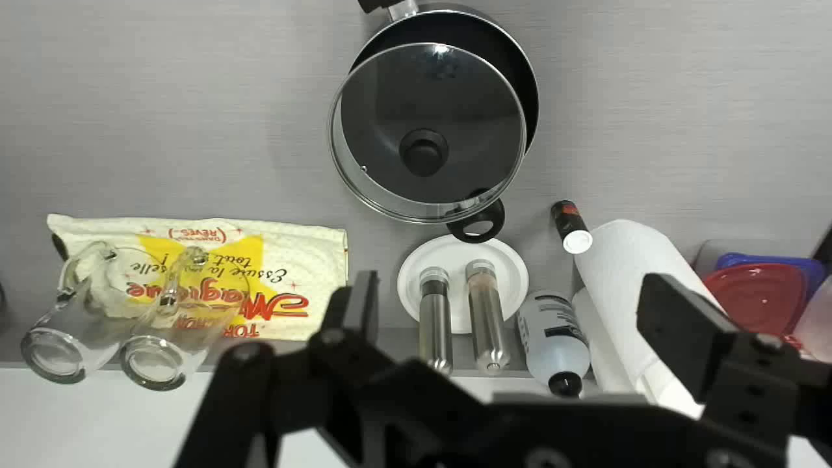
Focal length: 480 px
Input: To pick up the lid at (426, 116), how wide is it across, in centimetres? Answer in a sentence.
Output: Measured across, the lid at (426, 116) comes to 24.2 cm.
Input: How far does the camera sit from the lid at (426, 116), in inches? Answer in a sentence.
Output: The lid at (426, 116) sits 22.3 in from the camera.
